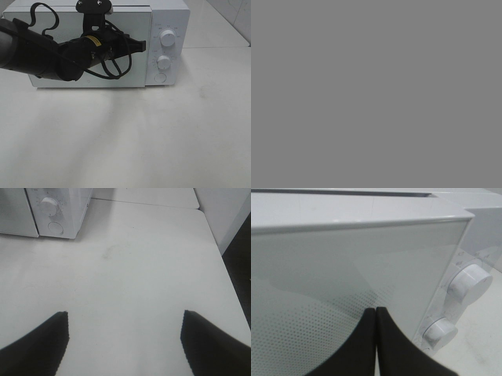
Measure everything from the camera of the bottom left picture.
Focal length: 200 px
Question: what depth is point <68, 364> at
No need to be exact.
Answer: 31 cm.

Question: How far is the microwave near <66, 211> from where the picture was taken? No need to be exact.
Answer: 44 cm.

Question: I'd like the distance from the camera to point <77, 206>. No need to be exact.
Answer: 48 cm.

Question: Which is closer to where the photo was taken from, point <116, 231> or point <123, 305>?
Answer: Point <123, 305>.

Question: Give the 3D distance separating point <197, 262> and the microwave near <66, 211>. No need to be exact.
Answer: 34 cm.

